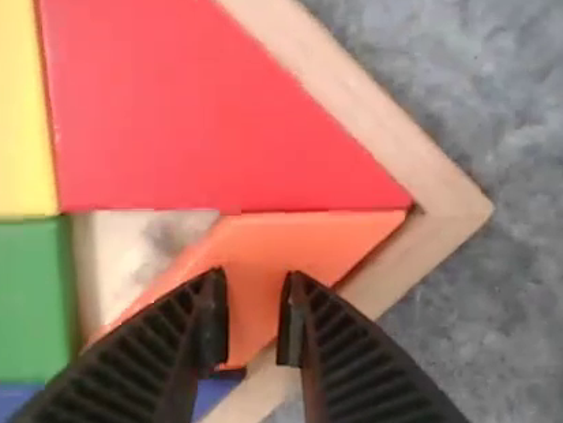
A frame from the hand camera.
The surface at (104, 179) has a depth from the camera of 4.6 in.
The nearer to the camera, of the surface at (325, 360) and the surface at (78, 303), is the surface at (325, 360).
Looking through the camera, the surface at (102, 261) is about 5.0 in away.
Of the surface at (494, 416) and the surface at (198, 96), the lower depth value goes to the surface at (198, 96).
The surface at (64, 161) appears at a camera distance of 4.6 in.
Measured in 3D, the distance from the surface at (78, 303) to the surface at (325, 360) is 2.3 in.
